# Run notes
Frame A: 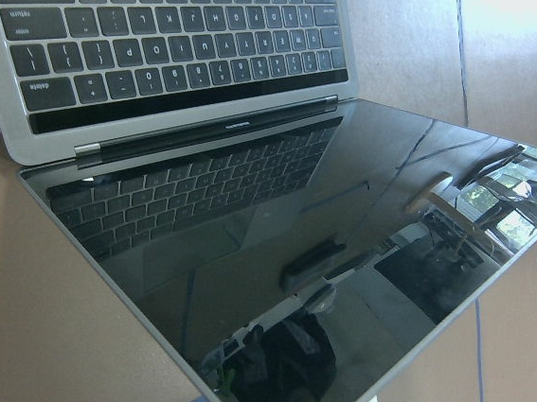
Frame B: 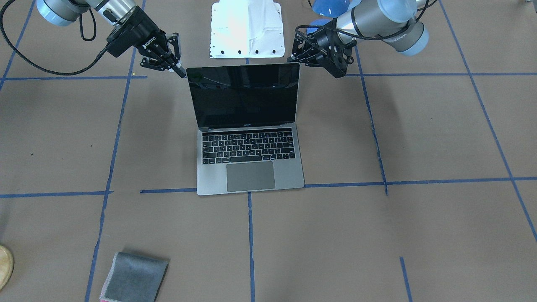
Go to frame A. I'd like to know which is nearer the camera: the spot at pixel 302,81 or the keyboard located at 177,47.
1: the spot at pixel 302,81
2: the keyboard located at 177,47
2: the keyboard located at 177,47
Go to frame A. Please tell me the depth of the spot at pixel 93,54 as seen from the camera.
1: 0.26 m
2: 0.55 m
1: 0.26 m
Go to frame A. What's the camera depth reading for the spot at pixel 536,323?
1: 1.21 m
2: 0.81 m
2: 0.81 m
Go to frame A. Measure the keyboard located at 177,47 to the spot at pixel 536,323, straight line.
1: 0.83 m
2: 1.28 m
1: 0.83 m
